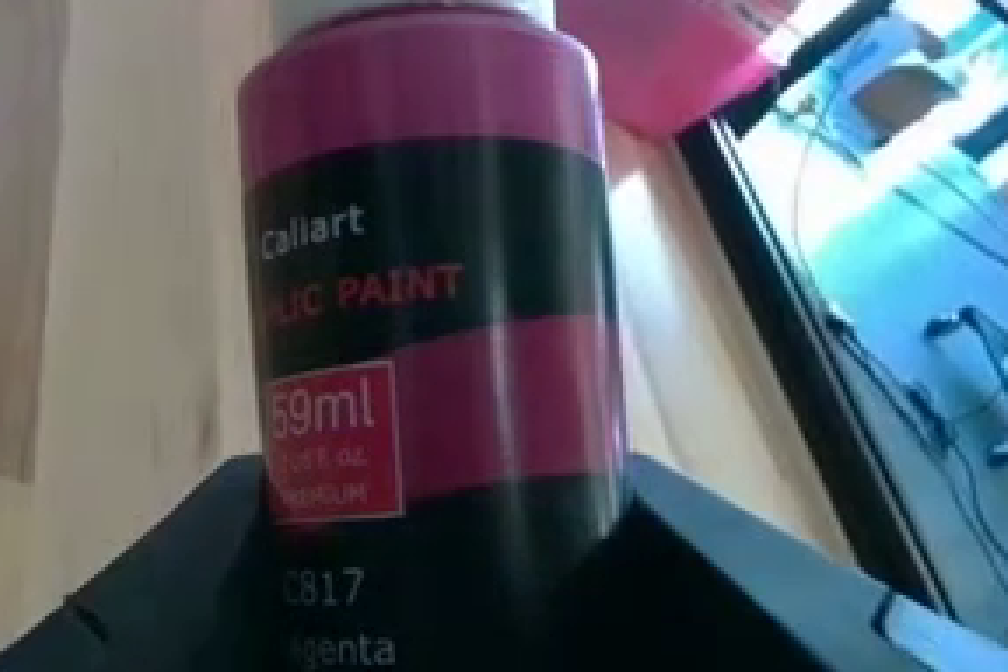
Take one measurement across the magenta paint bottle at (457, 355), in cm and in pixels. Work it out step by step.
True span ≈ 2.9 cm
Endpoints: (261, 364), (618, 349)
Span in pixels = √((618 − 261)² + (364 − 349)²) = 357 px
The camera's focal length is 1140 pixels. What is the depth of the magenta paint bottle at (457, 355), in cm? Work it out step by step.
Depth = focal length × true span / span in pixels = 1140 × 2.9 / 357 = 9.3 cm
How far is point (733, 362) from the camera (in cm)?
45.1
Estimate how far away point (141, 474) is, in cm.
24.0
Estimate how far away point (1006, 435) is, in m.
3.067
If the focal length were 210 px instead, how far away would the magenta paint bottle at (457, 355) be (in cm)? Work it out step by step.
Depth = focal length × true span / span in pixels = 210 × 2.9 / 357 = 1.7 cm
